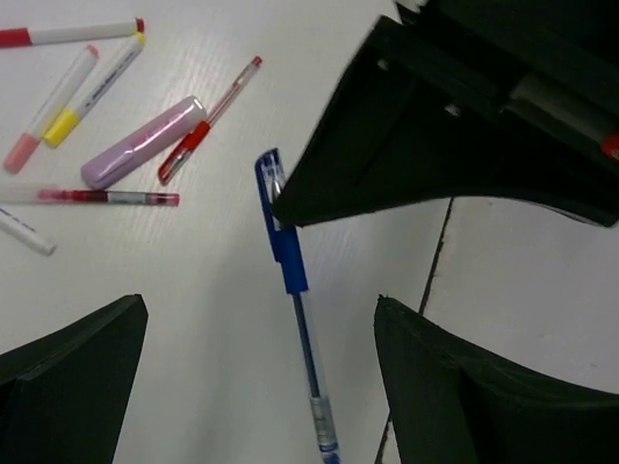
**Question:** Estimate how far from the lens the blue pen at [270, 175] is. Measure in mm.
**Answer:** Looks like 195 millimetres.

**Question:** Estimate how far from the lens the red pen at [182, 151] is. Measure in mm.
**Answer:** Looks like 397 millimetres.

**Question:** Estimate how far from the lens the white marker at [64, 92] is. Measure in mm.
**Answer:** Looks like 370 millimetres.

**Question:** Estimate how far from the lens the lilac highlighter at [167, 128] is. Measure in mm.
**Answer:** Looks like 389 millimetres.

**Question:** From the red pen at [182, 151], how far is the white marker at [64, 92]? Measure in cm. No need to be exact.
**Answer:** They're about 11 centimetres apart.

